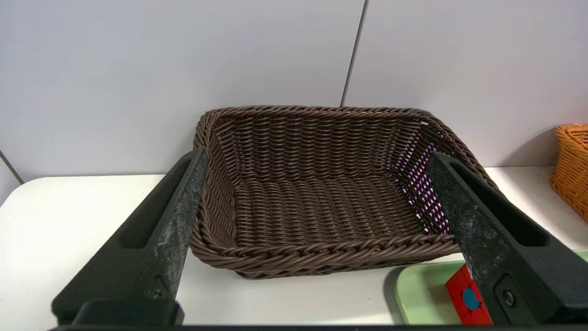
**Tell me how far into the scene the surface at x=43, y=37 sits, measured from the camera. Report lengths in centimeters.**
approx. 27.7 centimeters

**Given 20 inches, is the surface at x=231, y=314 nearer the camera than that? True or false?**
true

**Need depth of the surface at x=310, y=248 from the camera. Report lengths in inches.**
approx. 8.8 inches

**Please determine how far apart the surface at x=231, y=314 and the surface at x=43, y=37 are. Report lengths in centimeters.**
approx. 31.6 centimeters

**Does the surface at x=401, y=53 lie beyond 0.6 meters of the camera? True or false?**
false

